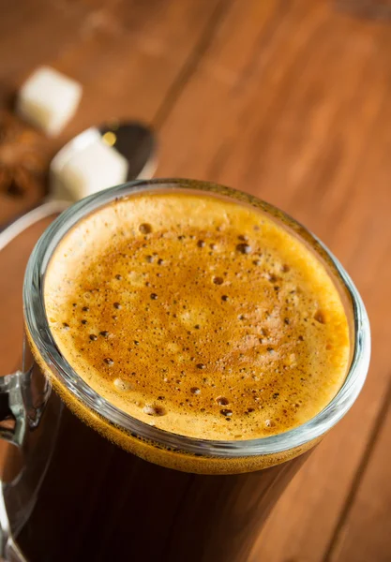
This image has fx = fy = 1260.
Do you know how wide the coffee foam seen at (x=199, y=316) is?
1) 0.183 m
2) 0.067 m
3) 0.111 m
2
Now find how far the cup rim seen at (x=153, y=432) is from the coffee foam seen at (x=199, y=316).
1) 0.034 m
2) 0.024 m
1
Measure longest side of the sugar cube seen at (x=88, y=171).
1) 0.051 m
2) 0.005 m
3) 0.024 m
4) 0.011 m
3
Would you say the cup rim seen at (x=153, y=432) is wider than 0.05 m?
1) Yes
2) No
1
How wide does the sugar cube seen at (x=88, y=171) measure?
0.014 m.
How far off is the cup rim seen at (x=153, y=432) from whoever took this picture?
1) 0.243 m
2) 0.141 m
1
